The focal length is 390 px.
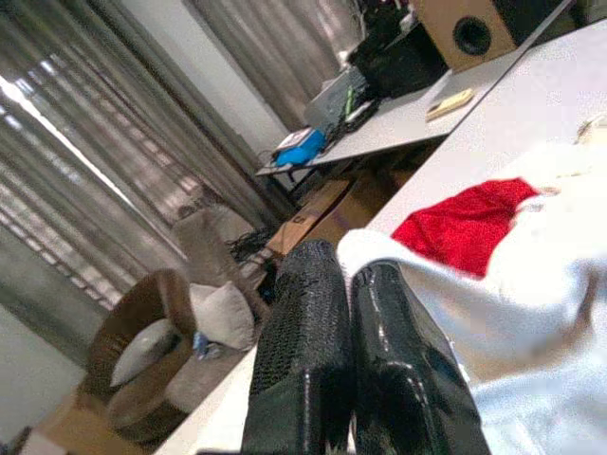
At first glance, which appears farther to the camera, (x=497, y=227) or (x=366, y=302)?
(x=497, y=227)

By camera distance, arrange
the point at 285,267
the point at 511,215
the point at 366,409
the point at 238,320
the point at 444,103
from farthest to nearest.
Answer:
the point at 238,320
the point at 444,103
the point at 511,215
the point at 285,267
the point at 366,409

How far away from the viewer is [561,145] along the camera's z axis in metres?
0.54

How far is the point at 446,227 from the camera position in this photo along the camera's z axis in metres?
0.55

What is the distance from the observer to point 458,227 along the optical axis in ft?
1.74

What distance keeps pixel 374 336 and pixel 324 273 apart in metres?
0.02

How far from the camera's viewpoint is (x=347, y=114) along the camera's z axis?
4.956 feet

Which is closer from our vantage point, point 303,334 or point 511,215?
point 303,334

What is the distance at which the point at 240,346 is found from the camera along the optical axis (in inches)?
51.54

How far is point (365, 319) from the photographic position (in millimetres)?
66

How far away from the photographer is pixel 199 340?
4.671ft

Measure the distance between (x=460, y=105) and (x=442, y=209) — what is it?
1.475 feet

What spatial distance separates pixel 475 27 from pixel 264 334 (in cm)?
114.1

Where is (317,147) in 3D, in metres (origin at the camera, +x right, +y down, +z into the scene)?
(0.044, -0.322, 1.537)

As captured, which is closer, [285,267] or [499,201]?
[285,267]

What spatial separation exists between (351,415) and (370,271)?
2.8 cm

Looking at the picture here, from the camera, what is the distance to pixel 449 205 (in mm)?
572

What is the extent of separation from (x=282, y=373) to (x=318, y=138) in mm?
1528

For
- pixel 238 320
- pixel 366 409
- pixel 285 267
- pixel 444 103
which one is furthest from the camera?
pixel 238 320

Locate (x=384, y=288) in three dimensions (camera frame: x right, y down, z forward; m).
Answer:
(0.015, 0.012, 0.073)

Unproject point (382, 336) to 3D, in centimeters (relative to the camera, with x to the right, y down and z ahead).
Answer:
(1.2, 1.8, 6.3)

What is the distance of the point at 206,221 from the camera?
1.32 m

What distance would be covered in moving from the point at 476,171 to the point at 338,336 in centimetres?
65.8
